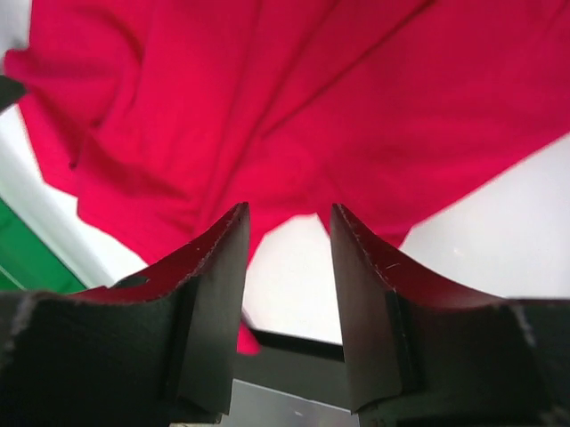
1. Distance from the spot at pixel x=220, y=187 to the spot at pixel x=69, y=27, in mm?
158 mm.
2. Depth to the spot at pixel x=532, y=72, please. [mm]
157 mm.
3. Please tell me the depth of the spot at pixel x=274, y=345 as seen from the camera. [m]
0.364 m.
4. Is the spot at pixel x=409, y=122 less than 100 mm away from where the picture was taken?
No.
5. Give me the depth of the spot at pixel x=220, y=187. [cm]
27.1 cm.
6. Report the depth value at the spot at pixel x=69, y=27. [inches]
9.8 in.
